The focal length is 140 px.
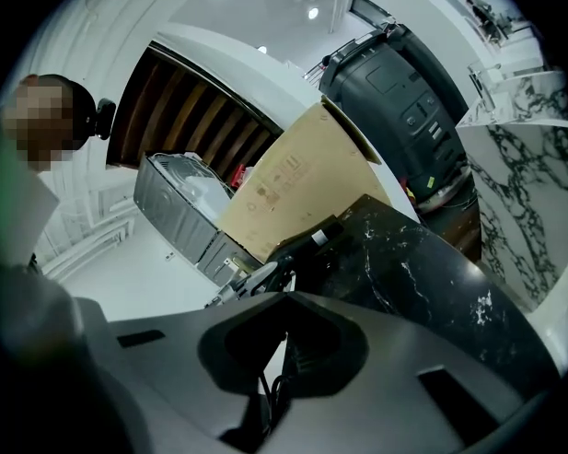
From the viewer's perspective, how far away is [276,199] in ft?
1.339

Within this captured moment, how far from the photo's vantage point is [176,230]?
0.917m

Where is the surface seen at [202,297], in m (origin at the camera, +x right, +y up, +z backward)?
(-1.503, -1.298, -2.200)

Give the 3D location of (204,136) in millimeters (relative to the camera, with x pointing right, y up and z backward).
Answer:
(-1042, 1173, -1495)

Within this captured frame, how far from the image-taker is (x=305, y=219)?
1.438ft

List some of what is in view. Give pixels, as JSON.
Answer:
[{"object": "thin dark cord", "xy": [268, 395]}]

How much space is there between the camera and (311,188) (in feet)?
1.264

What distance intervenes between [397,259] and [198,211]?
995 millimetres

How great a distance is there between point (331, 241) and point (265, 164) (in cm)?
27.5

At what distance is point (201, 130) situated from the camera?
55.12 inches

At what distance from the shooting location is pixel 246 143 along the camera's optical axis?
196.8 centimetres

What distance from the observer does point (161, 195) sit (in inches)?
32.24

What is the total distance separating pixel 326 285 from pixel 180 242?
44.92 inches

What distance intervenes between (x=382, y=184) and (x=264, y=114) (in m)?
2.152

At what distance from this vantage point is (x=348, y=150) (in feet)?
1.089

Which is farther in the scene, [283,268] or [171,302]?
[171,302]

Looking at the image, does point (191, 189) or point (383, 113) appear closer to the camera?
point (383, 113)
